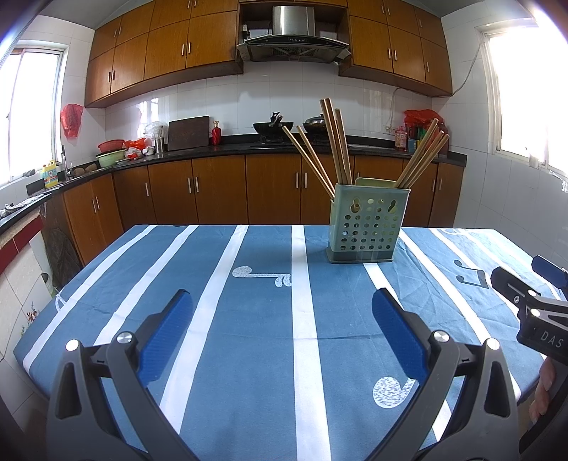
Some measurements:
Input: Depth reading at the point at (389, 96)? Use a full sentence.
Output: The point at (389, 96) sits 164 centimeters from the camera.
Input: Range to the point at (416, 223)? Use a full sentence.
Output: The distance between the camera and the point at (416, 223) comes out to 159 centimeters.
Input: The point at (234, 66) nearer to the lens than the point at (459, 271)?
Output: Nope
Input: For this image, is the point at (261, 383) less than 7.3 centimeters away from the camera?
Output: Nope
Input: Okay, the point at (298, 102) versus the point at (333, 227): which one's closer to the camera? Use a full sentence.
Output: The nearer to the camera, of the point at (298, 102) and the point at (333, 227), is the point at (333, 227).
Input: Estimate how far the point at (333, 227) lies from the point at (298, 102) in the physical scene. Use a full sentence.
Output: Measured point to point, the point at (298, 102) and the point at (333, 227) are 173 centimeters apart.
Input: The point at (459, 271) from the point at (234, 66), distance? Use a full sentence.
Output: The point at (459, 271) and the point at (234, 66) are 184 centimeters apart.
